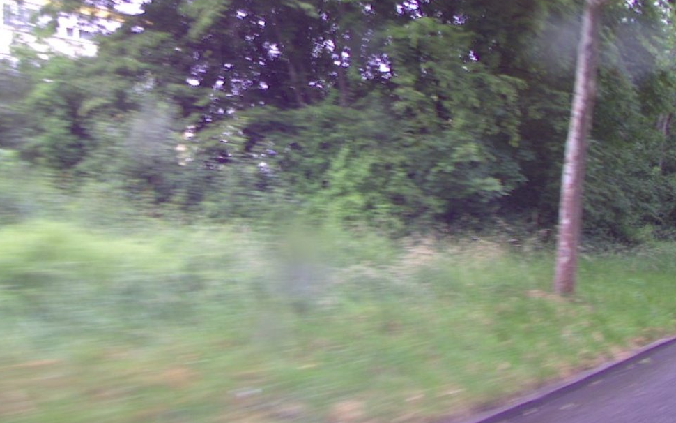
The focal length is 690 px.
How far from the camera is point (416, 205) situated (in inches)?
666

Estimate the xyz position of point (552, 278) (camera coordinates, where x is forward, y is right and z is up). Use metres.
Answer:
(12.56, 3.54, -1.09)

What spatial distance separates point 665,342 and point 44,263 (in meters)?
7.96

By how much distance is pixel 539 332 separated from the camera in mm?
8487

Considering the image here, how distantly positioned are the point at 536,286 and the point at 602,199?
11.5 metres

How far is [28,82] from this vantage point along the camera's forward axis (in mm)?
17035

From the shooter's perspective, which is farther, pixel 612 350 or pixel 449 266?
pixel 449 266

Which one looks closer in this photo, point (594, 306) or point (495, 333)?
point (495, 333)

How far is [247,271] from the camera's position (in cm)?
812

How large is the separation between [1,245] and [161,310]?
6.05ft

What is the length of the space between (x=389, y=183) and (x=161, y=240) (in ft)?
29.3

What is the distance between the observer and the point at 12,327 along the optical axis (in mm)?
5316

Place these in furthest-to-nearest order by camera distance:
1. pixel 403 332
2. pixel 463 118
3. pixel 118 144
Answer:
pixel 463 118 > pixel 118 144 > pixel 403 332

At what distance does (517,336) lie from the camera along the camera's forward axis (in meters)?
8.31

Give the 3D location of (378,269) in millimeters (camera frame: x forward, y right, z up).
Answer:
(10882, 573, -845)

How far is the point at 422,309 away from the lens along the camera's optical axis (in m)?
9.53

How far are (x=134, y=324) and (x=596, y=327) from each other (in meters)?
5.97

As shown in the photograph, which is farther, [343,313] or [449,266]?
[449,266]

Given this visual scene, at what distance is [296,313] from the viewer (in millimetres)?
7232

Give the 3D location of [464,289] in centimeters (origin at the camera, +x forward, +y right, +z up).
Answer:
(1189, 200, -122)

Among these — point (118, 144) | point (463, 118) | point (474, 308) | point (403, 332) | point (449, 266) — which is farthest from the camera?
point (463, 118)

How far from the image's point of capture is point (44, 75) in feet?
58.0

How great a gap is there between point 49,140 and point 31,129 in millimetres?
610
